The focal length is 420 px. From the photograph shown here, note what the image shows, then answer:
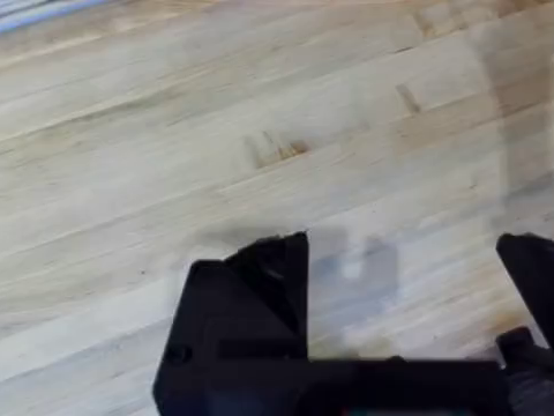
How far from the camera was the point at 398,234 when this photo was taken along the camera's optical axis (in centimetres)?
54.8

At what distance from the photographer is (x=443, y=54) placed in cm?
57.5

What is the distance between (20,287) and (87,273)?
78 millimetres

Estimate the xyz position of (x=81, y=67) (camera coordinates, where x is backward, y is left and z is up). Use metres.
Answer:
(-0.560, 0.249, 0.179)

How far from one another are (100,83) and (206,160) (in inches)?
6.50

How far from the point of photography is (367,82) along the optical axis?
56.8 cm

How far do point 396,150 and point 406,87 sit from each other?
3.58 inches

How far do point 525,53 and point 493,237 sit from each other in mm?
269

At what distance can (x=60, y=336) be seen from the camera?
0.525 meters

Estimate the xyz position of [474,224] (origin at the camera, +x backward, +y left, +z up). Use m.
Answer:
(-0.551, -0.268, -0.023)

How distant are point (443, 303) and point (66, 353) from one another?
0.475 metres

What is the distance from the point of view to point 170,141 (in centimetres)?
55.3

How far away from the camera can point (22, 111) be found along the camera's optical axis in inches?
21.73

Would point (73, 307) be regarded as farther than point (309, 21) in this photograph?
No

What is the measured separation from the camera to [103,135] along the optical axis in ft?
1.809

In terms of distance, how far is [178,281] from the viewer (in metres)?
0.534

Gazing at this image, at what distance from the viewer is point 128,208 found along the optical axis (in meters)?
0.543

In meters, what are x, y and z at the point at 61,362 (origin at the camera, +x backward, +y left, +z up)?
(-0.522, 0.256, -0.185)

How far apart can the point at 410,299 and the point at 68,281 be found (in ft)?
1.407

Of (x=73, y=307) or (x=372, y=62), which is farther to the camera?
(x=372, y=62)
